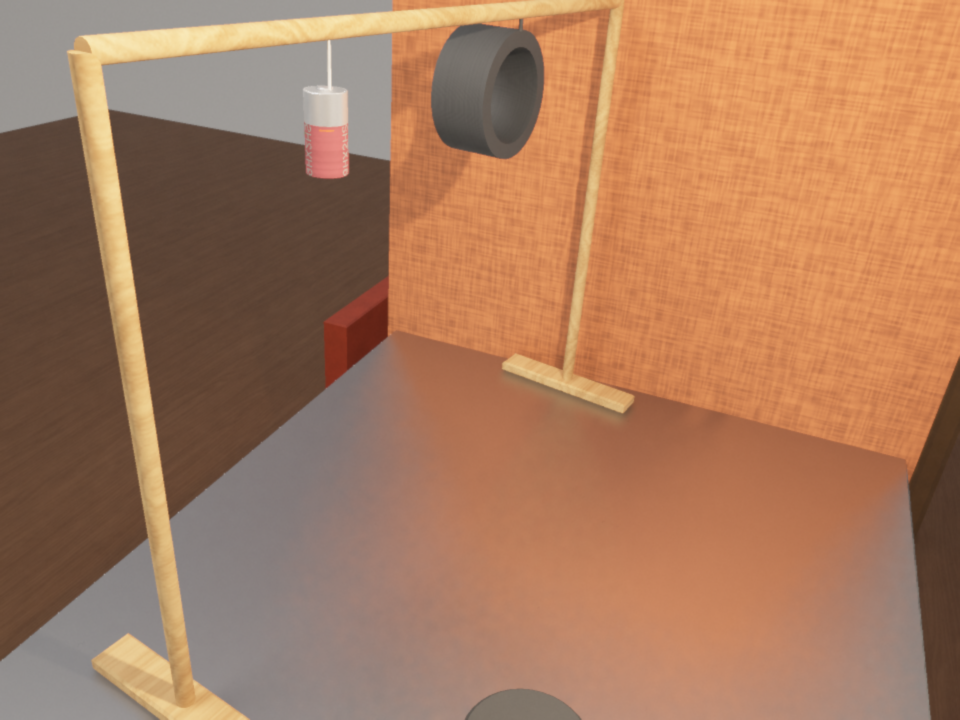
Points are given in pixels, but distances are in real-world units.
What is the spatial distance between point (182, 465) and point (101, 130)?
2.04 metres

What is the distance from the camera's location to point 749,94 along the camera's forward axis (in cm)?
78.5

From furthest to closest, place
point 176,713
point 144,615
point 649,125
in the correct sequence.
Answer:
1. point 649,125
2. point 144,615
3. point 176,713

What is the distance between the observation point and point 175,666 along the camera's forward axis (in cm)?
51.9

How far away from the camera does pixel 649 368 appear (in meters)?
0.95

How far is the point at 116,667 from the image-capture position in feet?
1.84

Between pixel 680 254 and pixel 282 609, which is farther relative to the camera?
pixel 680 254

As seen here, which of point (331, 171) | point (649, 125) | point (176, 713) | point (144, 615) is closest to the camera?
point (331, 171)

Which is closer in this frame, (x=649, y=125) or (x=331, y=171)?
(x=331, y=171)

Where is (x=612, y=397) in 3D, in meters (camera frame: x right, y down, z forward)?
(0.151, 0.043, 0.928)

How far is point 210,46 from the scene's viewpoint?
1.291 ft

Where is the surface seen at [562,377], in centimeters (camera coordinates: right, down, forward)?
(9.7, 2.1, 95.9)

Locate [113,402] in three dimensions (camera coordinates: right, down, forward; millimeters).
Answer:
(-1124, 130, 2498)

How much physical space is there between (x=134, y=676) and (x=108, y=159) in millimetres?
368

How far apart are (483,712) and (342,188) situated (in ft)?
14.31

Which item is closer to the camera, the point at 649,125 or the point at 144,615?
the point at 144,615

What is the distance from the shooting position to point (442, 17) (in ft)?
1.77

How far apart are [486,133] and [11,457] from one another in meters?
2.09

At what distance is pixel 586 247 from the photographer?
876 mm

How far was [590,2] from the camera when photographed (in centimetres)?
70.7

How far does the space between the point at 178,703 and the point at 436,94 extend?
476 millimetres

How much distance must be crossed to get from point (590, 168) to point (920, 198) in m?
0.31

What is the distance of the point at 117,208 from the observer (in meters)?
0.38
